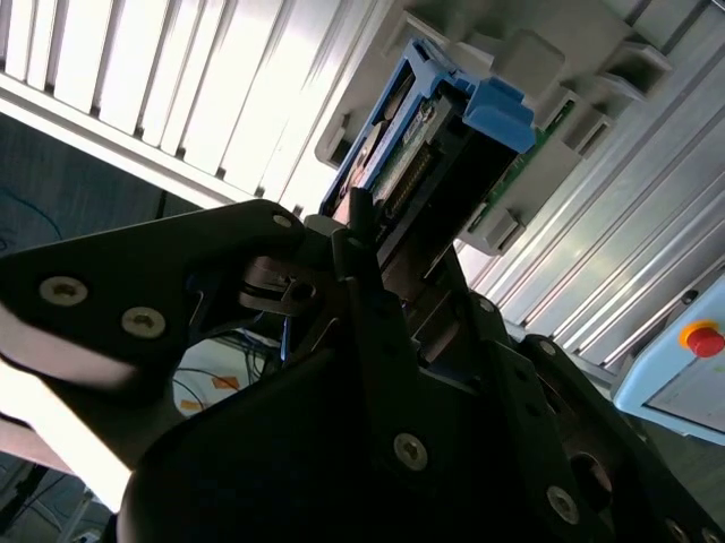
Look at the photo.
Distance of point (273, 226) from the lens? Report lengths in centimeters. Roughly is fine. 11 centimeters
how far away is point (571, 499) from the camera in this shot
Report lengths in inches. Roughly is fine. 3 inches
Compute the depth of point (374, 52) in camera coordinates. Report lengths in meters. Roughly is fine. 0.36 meters
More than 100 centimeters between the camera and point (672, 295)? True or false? False
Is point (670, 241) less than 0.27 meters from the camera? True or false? False
